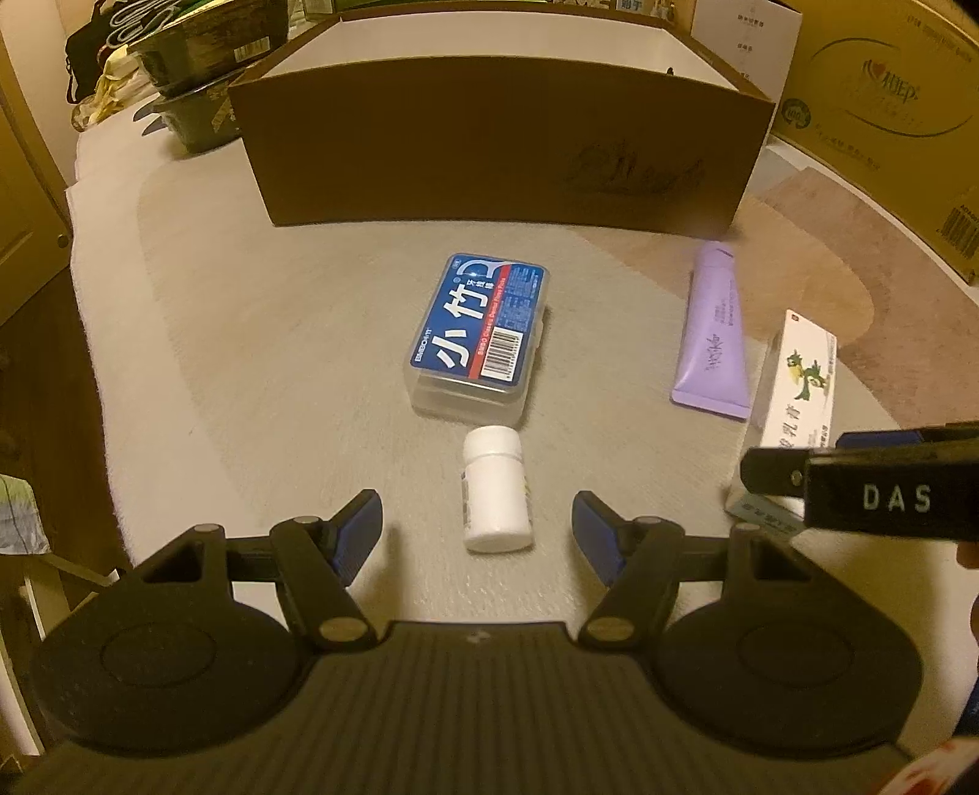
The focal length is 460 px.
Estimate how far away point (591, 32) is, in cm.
34.5
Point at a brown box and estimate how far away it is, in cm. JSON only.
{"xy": [487, 111], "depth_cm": 22.5}
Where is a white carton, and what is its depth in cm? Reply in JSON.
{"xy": [793, 399], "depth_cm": 18.3}
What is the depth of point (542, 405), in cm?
21.7
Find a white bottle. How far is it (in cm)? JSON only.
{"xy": [494, 487], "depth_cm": 16.8}
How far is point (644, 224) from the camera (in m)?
0.286
